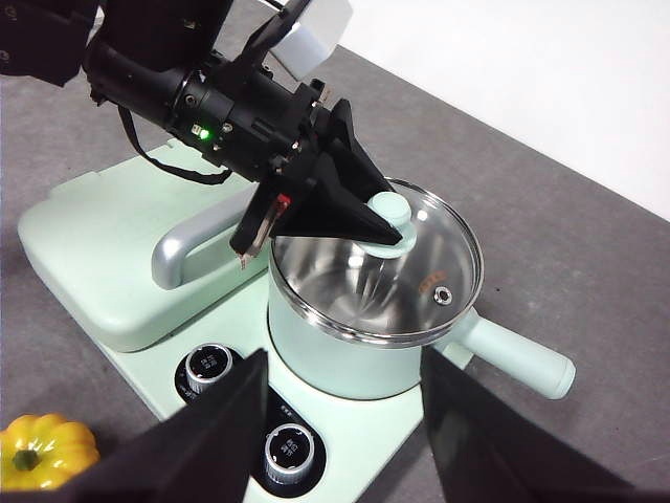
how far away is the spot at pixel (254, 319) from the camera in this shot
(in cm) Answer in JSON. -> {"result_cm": 39.6}
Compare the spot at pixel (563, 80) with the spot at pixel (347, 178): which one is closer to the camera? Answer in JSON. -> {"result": "spot at pixel (347, 178)"}
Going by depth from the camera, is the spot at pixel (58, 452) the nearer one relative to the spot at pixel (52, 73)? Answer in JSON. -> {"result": false}
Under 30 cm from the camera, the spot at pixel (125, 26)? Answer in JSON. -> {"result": true}
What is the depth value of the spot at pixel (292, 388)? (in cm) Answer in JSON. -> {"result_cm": 35.9}
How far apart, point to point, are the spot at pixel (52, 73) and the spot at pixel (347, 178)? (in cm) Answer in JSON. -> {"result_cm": 17.7}
